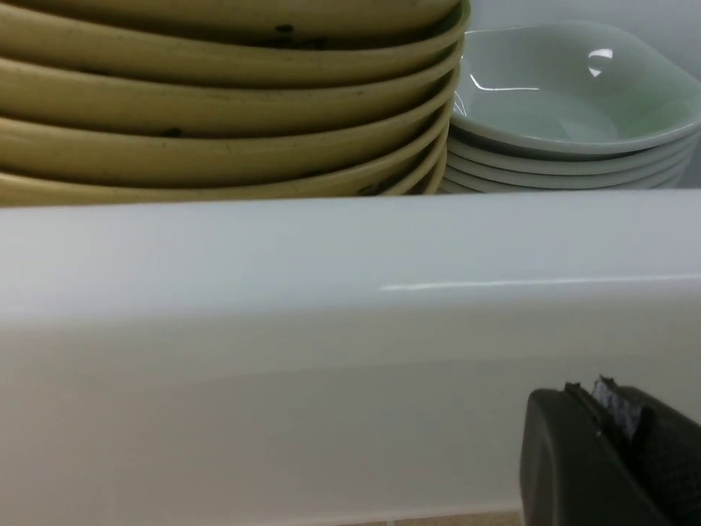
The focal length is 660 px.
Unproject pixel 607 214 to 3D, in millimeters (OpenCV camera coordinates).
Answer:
(56, -11, 147)

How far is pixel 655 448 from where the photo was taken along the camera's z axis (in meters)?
0.097

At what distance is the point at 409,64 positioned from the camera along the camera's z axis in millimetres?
195

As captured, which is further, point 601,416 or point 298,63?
point 298,63

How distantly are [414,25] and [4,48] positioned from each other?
109 millimetres

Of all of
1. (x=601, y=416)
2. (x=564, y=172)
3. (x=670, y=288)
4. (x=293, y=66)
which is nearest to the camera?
(x=601, y=416)

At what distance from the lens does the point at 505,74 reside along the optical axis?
1.246 ft

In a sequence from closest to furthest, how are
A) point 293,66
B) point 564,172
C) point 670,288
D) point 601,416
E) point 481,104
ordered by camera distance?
point 601,416, point 670,288, point 293,66, point 564,172, point 481,104

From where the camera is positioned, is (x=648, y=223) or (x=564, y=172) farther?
(x=564, y=172)

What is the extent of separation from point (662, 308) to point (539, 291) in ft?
0.090

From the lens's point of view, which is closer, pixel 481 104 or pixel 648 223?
pixel 648 223

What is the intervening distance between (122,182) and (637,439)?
0.448 ft

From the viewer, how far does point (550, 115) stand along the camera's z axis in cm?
36.9

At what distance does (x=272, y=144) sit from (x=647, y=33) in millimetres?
286

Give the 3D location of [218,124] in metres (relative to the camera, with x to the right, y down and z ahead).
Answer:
(-0.035, -0.037, 0.174)

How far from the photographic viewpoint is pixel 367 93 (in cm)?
18.9

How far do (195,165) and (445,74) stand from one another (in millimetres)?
92

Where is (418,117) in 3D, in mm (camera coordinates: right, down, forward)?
(21, -46, 208)

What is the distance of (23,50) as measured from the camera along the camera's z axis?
0.514 feet

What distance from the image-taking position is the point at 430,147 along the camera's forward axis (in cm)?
22.9

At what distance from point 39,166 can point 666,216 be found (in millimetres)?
152

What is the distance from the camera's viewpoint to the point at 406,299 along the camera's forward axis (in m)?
0.130

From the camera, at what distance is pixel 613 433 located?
10.0cm
